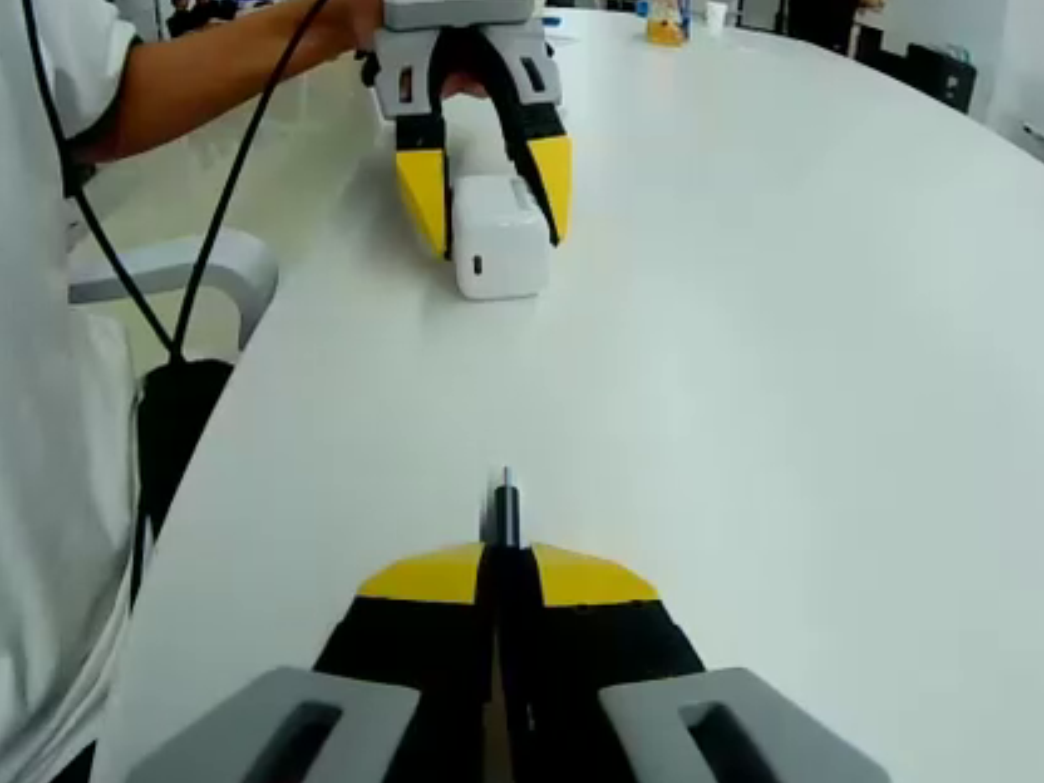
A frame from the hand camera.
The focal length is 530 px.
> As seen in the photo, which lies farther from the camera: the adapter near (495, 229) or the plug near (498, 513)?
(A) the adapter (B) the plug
(A) the adapter
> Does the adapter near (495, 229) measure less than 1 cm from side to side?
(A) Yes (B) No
(B) No
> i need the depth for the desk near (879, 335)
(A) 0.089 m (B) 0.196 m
(B) 0.196 m
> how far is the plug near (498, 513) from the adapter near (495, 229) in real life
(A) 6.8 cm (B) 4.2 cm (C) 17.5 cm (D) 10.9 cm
(D) 10.9 cm
